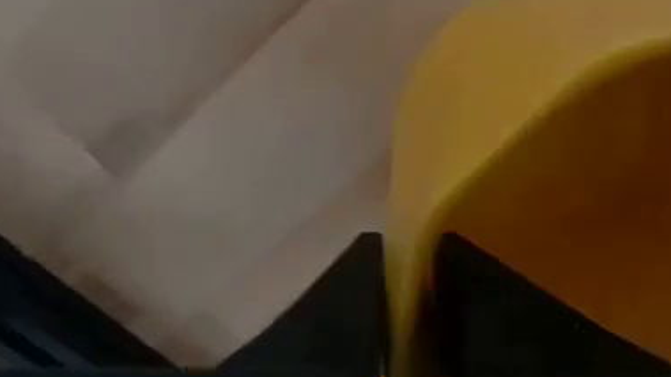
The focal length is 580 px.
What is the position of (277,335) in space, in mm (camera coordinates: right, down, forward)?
(-7, 17, 67)

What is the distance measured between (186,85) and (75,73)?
0.032 metres

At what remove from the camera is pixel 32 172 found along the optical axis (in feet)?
0.603

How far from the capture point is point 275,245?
0.639ft

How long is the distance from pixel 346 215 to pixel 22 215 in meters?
0.105

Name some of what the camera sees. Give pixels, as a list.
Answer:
- yellow mug (661,192)

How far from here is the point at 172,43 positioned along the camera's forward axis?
164mm

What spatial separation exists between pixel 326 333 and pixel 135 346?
0.524ft

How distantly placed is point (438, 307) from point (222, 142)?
0.345 ft

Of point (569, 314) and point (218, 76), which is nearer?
point (569, 314)

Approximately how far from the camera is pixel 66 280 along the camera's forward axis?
0.202 meters

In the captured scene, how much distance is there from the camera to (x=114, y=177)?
18.4 centimetres

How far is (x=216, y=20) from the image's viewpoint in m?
0.161

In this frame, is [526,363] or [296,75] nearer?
[526,363]

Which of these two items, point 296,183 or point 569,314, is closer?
point 569,314

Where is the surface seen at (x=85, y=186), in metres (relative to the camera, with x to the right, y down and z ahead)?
(-0.079, -0.001, 0.186)

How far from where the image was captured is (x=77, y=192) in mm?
187

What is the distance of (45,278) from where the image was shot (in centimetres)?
19.5
